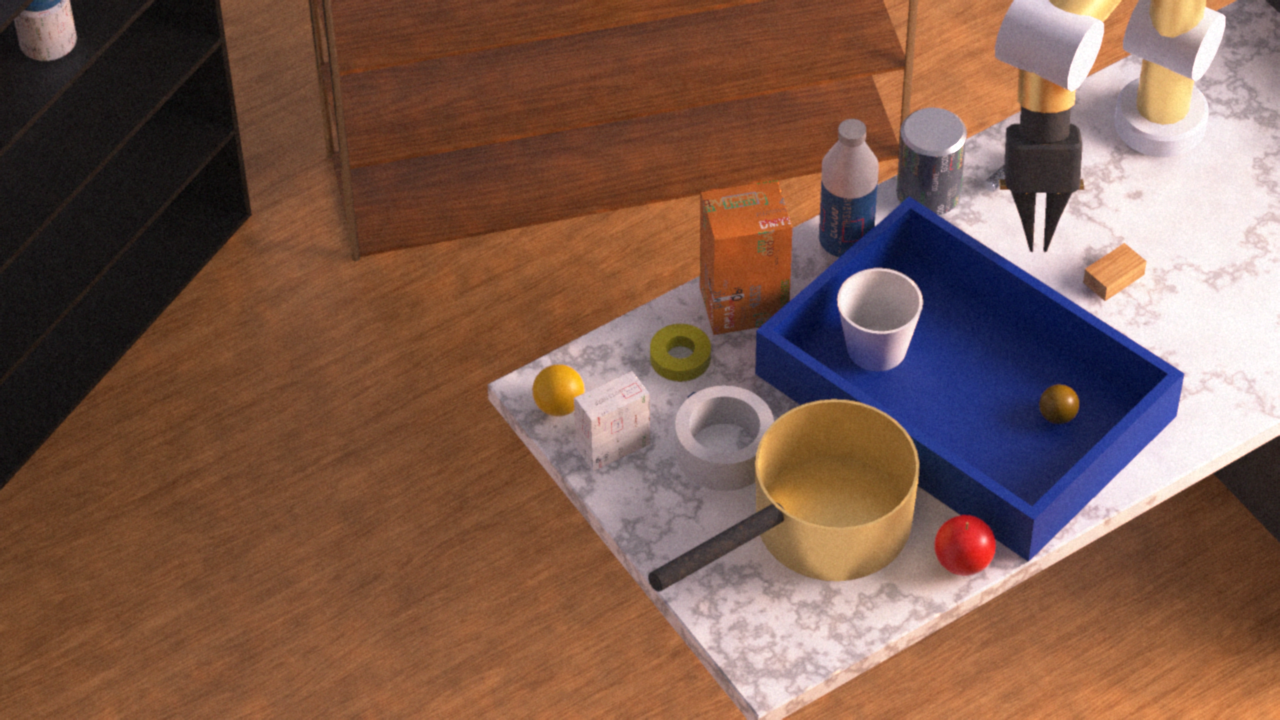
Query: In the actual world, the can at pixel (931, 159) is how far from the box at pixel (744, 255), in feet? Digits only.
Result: 0.9
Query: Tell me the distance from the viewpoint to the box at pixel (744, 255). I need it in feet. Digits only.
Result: 12.2
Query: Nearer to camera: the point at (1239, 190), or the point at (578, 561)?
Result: point at (1239, 190)
